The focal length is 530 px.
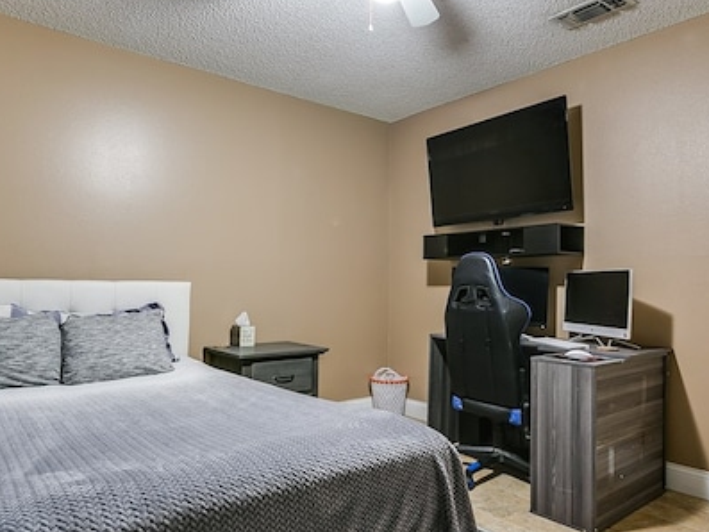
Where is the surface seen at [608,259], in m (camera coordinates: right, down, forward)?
(1.48, -0.03, 3.26)

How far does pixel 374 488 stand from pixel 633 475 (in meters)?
1.83

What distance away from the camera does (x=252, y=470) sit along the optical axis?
1.28 meters

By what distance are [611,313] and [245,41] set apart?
2.56 meters

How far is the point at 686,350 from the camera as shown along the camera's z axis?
9.63 feet

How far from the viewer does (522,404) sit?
9.15 ft

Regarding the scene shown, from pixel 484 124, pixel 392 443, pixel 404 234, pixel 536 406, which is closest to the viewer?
pixel 392 443

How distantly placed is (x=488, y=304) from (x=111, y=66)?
2584 millimetres

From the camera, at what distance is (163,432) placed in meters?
1.56

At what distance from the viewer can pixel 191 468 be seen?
1.24 m

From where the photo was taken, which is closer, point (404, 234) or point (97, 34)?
point (97, 34)

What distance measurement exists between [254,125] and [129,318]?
69.8 inches

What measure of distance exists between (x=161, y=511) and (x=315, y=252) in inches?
123

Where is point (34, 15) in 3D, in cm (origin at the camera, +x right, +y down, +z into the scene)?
(-171, -134, 278)

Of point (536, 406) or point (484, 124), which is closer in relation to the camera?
point (536, 406)

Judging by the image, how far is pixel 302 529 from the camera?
50.5 inches

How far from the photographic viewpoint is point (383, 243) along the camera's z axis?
4626 mm

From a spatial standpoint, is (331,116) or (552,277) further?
(331,116)

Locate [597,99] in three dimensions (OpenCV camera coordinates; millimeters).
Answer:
(1444, -998, 3337)

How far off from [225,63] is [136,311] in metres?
1.70

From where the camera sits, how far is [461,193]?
155 inches

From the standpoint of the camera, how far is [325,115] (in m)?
4.25

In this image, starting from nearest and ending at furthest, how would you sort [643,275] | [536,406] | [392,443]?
[392,443]
[536,406]
[643,275]
